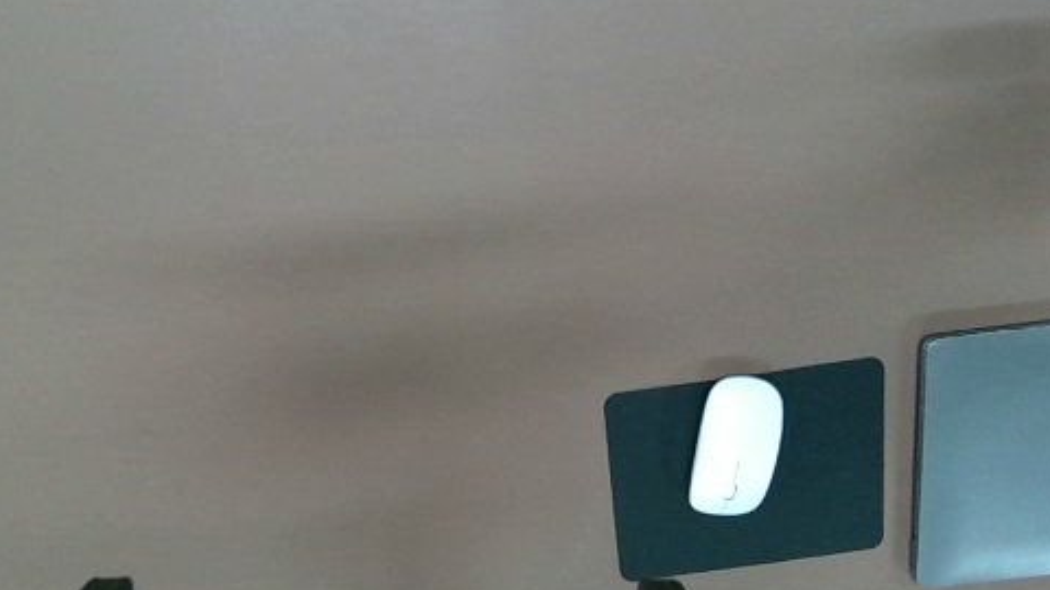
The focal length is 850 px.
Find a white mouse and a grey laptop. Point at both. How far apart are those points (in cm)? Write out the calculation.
White mouse: at (742, 422), depth ≈ 60.8 cm
Grey laptop: at (1024, 497), depth ≈ 64.1 cm
Difference across the image ≈ 23.7 cm
Depth difference = 64.1 - 60.8 = 3.3 cm
Total distance = sqrt(difference across the image^2 + depth difference^2) = sqrt(23.7^2 + 3.3^2) = 23.9 cm
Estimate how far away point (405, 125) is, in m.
0.56
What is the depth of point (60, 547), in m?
0.65
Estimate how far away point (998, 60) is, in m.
0.56
